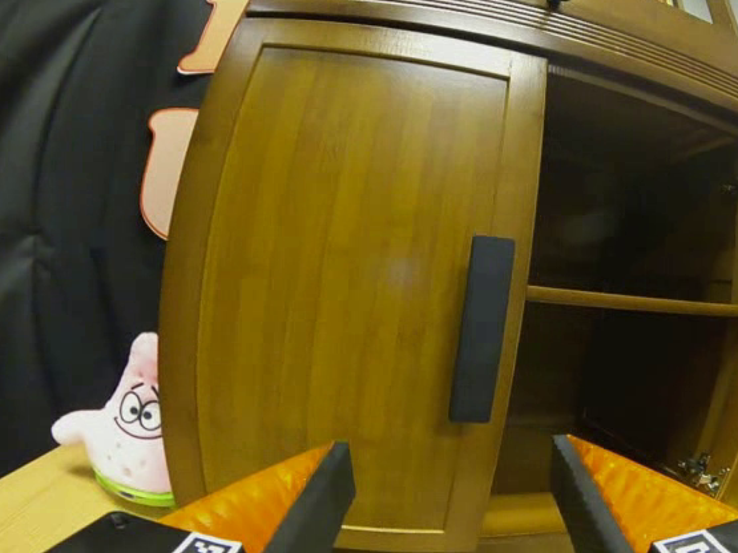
Q1. Roughly how much farther back than the spot at <225, 326> is the spot at <176, 157>, in cm? Return JSON.
A1. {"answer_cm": 45.8}

Q2. Judging by depth only, is the spot at <303, 309> nearer to the viewer than the spot at <637, 443>? Return JSON.
A2. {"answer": true}

Q3. what is distance of the spot at <315, 60> to the camera
Answer in cm. Return JSON.
A3. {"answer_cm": 30.3}

Q4. What's the camera depth reading for the spot at <576, 49>, in cm? Return JSON.
A4. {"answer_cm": 29.7}

Q5. How far into the scene is the spot at <529, 105>, counting from the camera, in cm? Return JSON.
A5. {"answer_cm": 30.3}

Q6. The spot at <176, 157> from the spot at <315, 60>, distance, in cm? Return JSON.
A6. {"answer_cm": 58.6}

